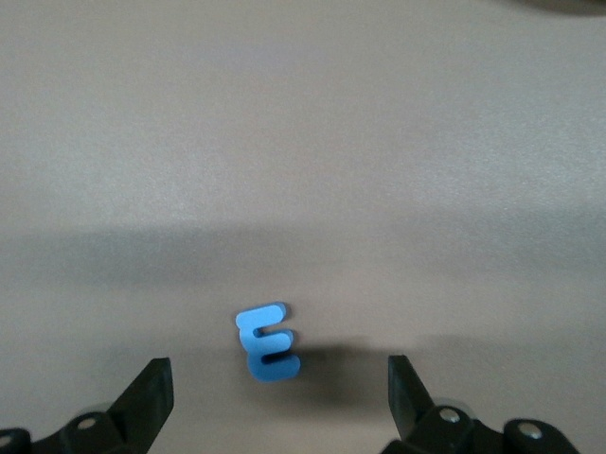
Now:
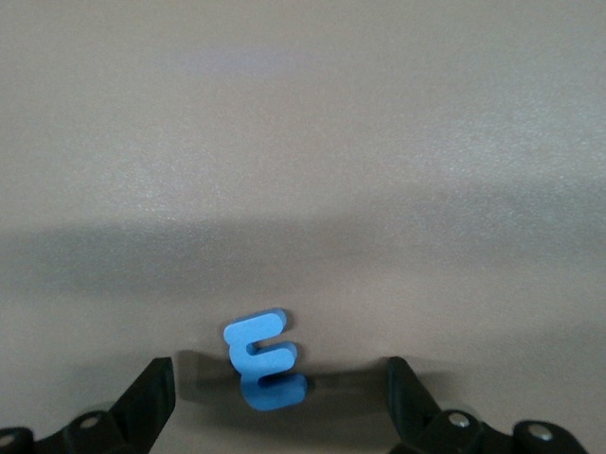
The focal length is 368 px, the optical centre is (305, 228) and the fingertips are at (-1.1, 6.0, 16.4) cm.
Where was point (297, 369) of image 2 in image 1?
[293, 350]
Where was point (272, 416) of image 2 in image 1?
[271, 388]
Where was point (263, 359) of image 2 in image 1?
[266, 341]
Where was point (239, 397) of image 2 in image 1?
[245, 371]
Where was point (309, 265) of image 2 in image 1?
[307, 268]
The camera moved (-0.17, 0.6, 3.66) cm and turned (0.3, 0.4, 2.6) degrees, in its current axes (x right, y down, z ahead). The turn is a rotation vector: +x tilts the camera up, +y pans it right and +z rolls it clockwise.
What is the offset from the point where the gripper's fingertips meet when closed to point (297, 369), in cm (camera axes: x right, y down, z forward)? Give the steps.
Match in image 1: (293, 350)
Lens distortion: small, but the parallax is too slight for a reliable depth
Estimated depth ≈ 14.8 cm
Right of the camera = (x - centre x) * depth / focal length = (297 - 305) * 14.8 / 368 = -0.3 cm
Down from the camera = (y - centre y) * depth / focal length = (369 - 228) * 14.8 / 368 = 5.7 cm
Offset = (right, down, depth) - fingertips = (-0.3, 5.7, 14.8) - (-1.1, 6.0, 16.4) = (0.8, -0.3, -1.6) cm
If I closed now, would that point be between the fingertips? yes
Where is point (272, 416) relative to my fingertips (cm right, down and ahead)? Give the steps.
Match in image 1: (271, 388)
Lens distortion: small
Without the rotation = (271, 388) rotated by (-0.3, -0.4, -2.6) degrees = (276, 392)
Parallax in y = 392 - 416 = -24 px
Pixels from centre = 392 - 228 = 164 px
Depth = (focal length * move down - pixels from centre * move ahead) / parallax = (368 * 0.6 - 164 * 3.66) / (-24) = (220.8 - 600.24) / (-24) = -379.44 / (-24) = 15.8 cm
Right of the camera = (x - centre x) * depth / focal length = (272 - 305) * 15.8 / 368 = -1.4 cm
Down from the camera = (y - centre y) * depth / focal length = (416 - 228) * 15.8 / 368 = 8.1 cm
Offset = (right, down, depth) - fingertips = (-1.4, 8.1, 15.8) - (-1.1, 6.0, 16.4) = (-0.3, 2.1, -0.6) cm
If I closed now, would that point be between the fingertips? no
